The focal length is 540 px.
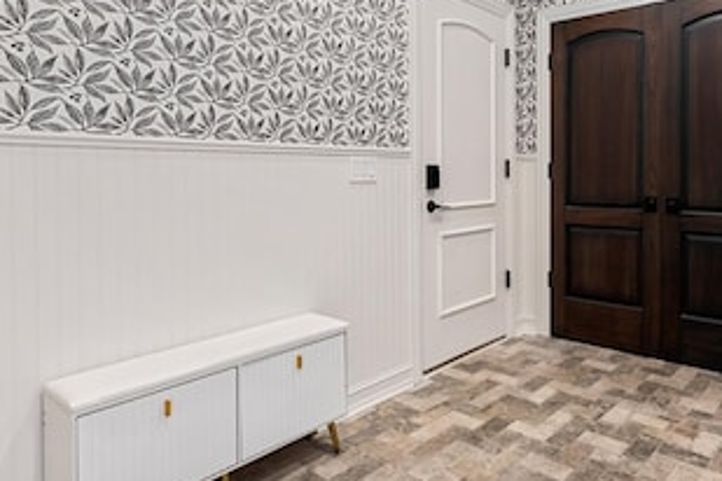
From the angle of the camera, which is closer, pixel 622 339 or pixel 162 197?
pixel 162 197

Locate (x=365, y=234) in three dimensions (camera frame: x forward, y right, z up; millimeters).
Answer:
(2702, 62, 47)

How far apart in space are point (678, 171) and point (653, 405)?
4.14 feet

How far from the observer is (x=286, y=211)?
7.92 ft

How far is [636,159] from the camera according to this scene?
2.89 meters

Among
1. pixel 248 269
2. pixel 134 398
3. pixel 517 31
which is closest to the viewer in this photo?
pixel 134 398

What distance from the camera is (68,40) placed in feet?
6.00

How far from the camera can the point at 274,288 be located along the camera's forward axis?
7.94 ft

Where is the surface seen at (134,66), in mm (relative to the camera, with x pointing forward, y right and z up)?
(1953, -712, 598)

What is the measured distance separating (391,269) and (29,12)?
5.73ft

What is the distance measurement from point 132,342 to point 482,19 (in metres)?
2.49

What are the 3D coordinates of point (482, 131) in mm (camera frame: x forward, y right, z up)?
(3244, 787, 693)

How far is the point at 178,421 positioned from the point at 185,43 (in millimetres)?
1261

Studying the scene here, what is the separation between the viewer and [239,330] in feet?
7.67

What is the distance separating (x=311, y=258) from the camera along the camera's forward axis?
2.53 meters

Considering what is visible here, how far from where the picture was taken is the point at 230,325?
2.31 metres

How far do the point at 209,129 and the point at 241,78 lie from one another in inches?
9.5

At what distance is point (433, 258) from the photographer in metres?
3.05

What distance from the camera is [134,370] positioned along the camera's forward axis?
1.98 m

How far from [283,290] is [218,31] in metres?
1.07

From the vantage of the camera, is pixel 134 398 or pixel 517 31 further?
pixel 517 31

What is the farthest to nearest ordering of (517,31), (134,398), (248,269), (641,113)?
(517,31) → (641,113) → (248,269) → (134,398)

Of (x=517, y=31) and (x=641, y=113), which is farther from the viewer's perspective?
(x=517, y=31)
